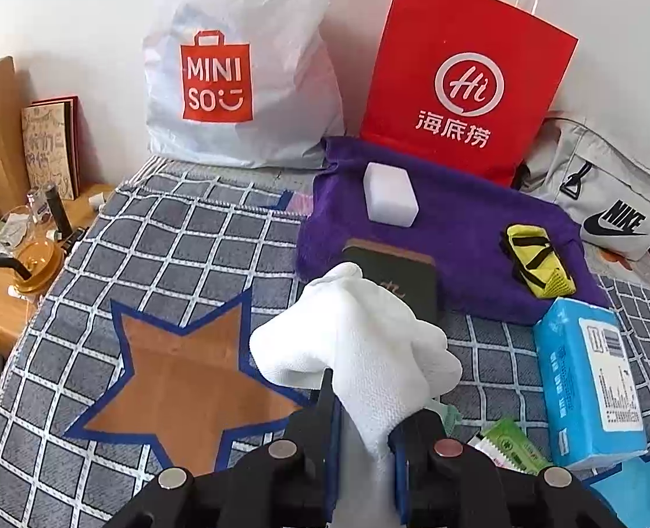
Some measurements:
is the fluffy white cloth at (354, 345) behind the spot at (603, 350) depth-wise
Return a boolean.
False

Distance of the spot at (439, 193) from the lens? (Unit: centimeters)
About 45.2 centimeters from the camera.

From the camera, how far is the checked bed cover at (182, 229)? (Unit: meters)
The depth is 0.351 meters.

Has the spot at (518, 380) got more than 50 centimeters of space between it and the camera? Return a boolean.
False

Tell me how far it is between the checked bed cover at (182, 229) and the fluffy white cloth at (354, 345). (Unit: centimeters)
approx 29.9 centimeters

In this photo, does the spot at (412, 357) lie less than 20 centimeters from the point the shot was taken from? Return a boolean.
True

